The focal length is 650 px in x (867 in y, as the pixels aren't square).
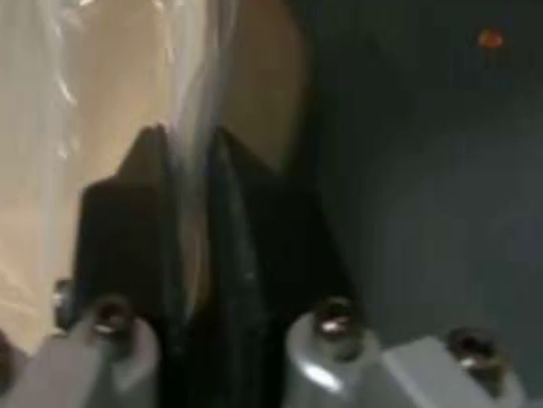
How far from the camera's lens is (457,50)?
0.634 feet

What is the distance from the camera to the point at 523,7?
7.11 inches

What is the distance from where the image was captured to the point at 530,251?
15.5cm

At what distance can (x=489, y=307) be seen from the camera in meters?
0.158

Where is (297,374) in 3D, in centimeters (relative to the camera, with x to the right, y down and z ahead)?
(0.3, 1.7, 9.3)

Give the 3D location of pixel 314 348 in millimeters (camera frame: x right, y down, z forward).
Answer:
(5, 15, 95)

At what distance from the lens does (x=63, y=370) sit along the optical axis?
0.078m

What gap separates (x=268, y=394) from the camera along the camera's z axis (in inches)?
3.96

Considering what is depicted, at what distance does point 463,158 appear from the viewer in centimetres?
17.8

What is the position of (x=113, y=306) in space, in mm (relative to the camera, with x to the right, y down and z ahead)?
(-23, 11, 92)

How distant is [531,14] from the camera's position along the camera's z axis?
17.8cm

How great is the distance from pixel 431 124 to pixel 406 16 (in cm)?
3.9

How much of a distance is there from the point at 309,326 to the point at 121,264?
0.098 ft

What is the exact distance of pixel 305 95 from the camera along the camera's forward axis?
242mm
